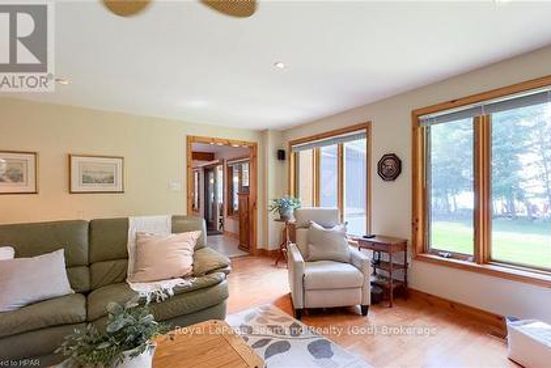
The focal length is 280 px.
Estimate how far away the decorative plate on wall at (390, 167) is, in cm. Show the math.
Edge pixels: (389, 152), (389, 182)
True size ≈ 34.4 cm
Size in the image = 182 - 152 = 30 px
Depth = focal length * true size / size in the image = 280 * 34.4 / 30 = 321.1 cm
